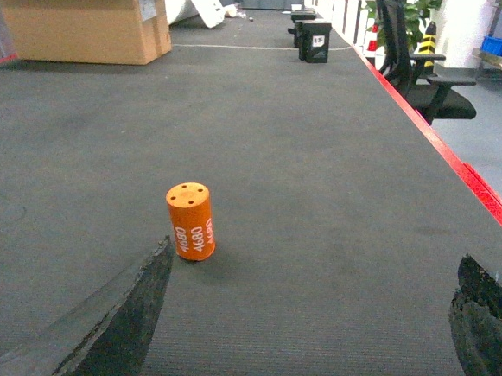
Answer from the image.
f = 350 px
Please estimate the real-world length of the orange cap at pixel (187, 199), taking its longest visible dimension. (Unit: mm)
I'd say 88mm.
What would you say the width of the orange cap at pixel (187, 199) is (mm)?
I'd estimate 39mm.
